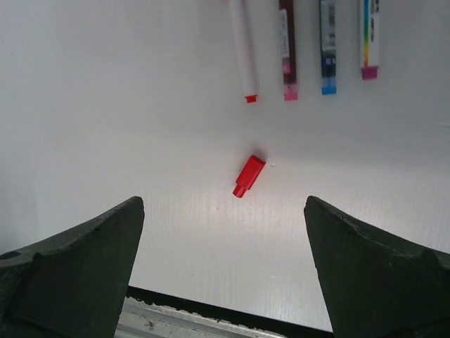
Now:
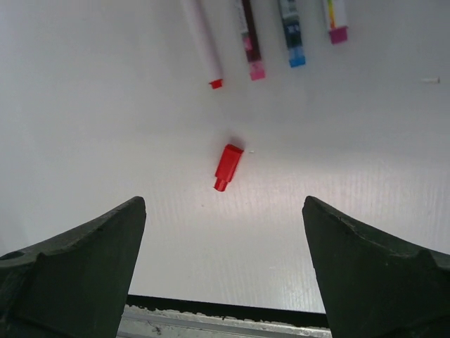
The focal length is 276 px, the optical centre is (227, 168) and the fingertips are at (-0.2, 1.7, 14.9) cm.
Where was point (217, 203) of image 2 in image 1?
[232, 208]
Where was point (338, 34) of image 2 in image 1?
[369, 72]
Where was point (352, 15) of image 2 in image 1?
[384, 57]
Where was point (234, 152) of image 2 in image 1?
[258, 163]
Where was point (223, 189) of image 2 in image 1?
[241, 196]
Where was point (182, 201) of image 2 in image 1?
[198, 202]
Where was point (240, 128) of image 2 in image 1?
[265, 142]
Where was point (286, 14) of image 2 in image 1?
[326, 47]
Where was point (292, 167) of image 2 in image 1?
[308, 184]
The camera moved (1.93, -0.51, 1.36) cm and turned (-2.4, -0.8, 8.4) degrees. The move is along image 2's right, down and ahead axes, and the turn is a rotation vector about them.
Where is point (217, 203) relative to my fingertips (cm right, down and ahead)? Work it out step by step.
In image 1: (232, 208)
Lens distortion: small
With the camera's turn undone = (232, 208) rotated by (2.4, 0.8, -8.4) degrees = (241, 195)
Parallax in x = 241 - 217 = 24 px
Pixels from centre = 241 - 227 = 14 px
Depth = (focal length × move right - pixels from centre × move ahead) / parallax = (276 × 1.93 - 14 × 1.36) / 24 = (532.68 - 19.04) / 24 = 513.64 / 24 = 21.4 cm
Right of the camera = (x - centre x) × depth / focal length = (217 - 227) × 21.4 / 276 = -0.8 cm
Down from the camera = (y - centre y) × depth / focal length = (203 - 168) × 21.4 / 276 = 2.7 cm
From the fingertips = (right, down, depth) - fingertips = (-0.8, 2.7, 21.4) - (-0.2, 1.7, 14.9) = (-0.6, 1.0, 6.5) cm
Is that point where the fingertips would close? no
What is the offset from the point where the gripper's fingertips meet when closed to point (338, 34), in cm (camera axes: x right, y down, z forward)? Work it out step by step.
In image 1: (369, 72)
Lens distortion: small
With the camera's turn undone = (369, 72) rotated by (2.4, 0.8, -8.4) degrees = (360, 38)
Parallax in x = 360 - 338 = 22 px
Pixels from centre = 360 - 227 = 133 px
Depth = (focal length × move right - pixels from centre × move ahead) / parallax = (276 × 1.93 - 133 × 1.36) / 22 = (532.68 - 180.88) / 22 = 351.8 / 22 = 16.0 cm
Right of the camera = (x - centre x) × depth / focal length = (338 - 227) × 16.0 / 276 = 6.4 cm
Down from the camera = (y - centre y) × depth / focal length = (34 - 168) × 16.0 / 276 = -7.8 cm
From the fingertips = (right, down, depth) - fingertips = (6.4, -7.8, 16.0) - (-0.2, 1.7, 14.9) = (6.6, -9.5, 1.1) cm
Is that point where the fingertips would close? no
